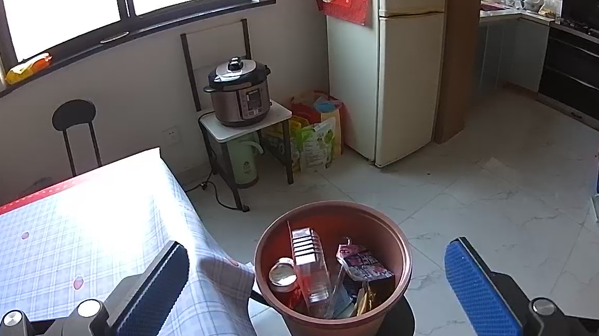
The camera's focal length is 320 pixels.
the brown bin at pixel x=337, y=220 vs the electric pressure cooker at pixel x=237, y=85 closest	the brown bin
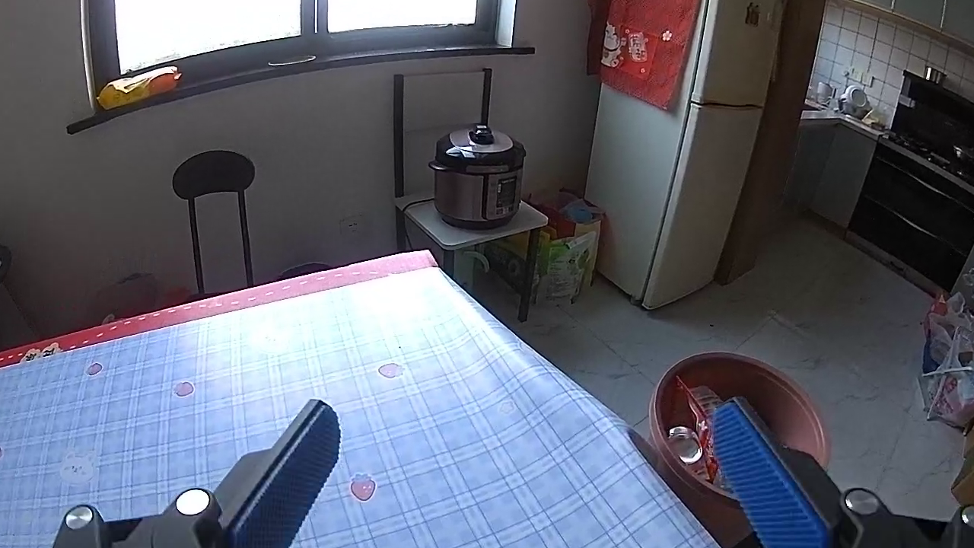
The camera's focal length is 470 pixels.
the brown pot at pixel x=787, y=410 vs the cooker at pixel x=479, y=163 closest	the brown pot
